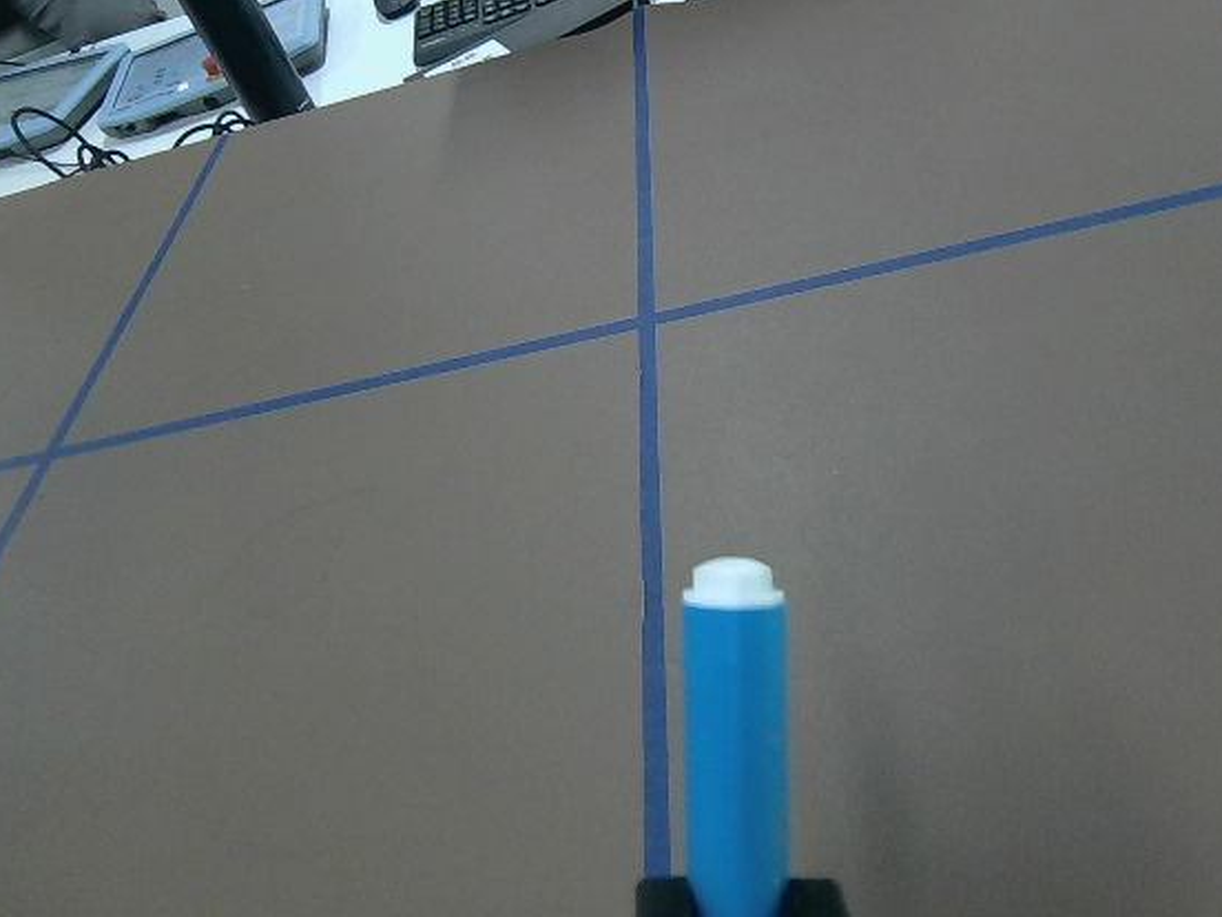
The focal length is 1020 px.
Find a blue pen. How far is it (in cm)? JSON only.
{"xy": [736, 743], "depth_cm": 20.2}
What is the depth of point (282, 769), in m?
0.439
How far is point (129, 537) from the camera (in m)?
0.576
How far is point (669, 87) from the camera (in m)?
0.823
